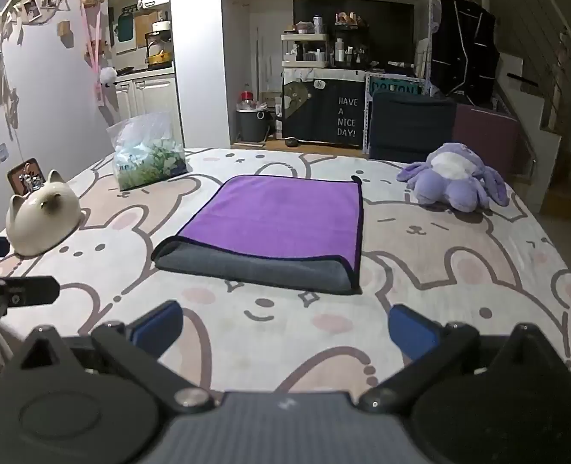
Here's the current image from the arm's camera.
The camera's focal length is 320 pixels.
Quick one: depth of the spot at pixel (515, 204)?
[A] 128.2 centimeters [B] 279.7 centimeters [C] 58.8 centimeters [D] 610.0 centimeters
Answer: [C] 58.8 centimeters
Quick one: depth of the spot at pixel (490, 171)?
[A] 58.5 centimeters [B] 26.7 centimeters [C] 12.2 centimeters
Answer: [A] 58.5 centimeters
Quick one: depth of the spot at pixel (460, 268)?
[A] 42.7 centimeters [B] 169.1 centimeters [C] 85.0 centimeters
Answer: [A] 42.7 centimeters
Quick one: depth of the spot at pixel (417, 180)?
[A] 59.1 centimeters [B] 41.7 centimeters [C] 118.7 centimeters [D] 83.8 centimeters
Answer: [A] 59.1 centimeters
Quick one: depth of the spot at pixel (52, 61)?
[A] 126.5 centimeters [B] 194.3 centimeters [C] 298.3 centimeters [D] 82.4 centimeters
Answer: [D] 82.4 centimeters
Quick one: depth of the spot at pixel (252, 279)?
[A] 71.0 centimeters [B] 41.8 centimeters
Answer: [B] 41.8 centimeters
